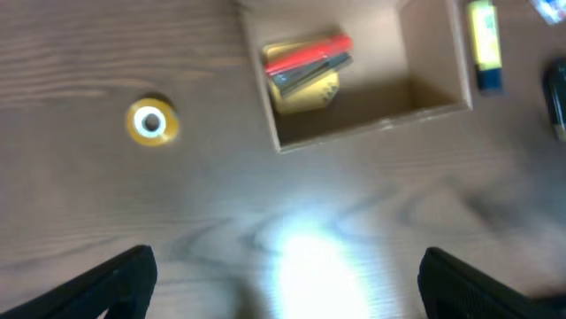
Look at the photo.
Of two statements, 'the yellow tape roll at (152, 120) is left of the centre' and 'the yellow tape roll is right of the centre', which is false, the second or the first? The second.
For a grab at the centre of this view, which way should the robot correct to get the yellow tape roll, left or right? Left.
